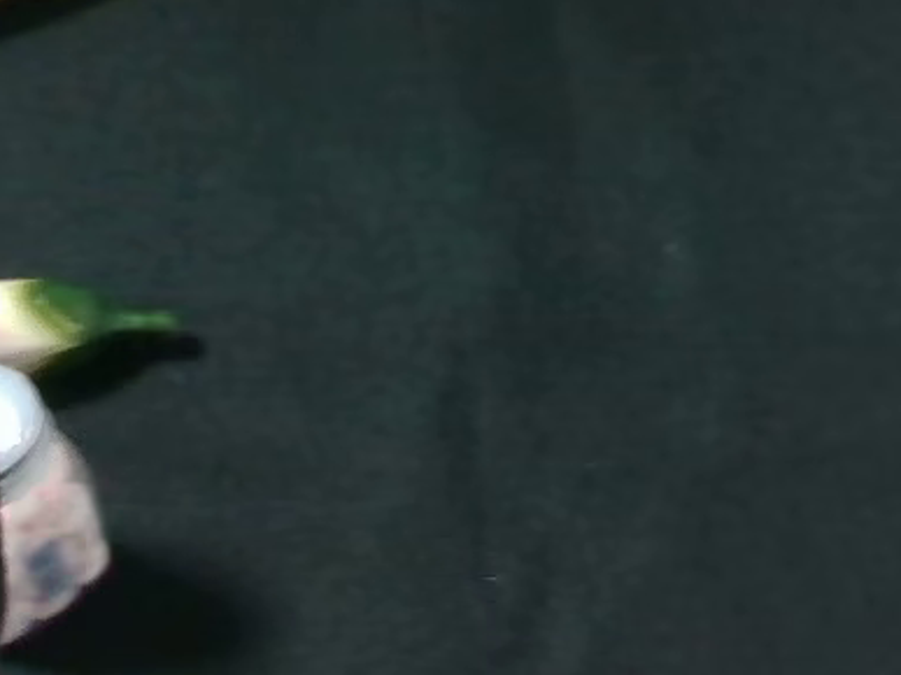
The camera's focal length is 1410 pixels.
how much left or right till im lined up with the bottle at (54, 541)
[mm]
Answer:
left 103mm
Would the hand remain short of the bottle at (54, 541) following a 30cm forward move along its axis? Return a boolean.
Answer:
false
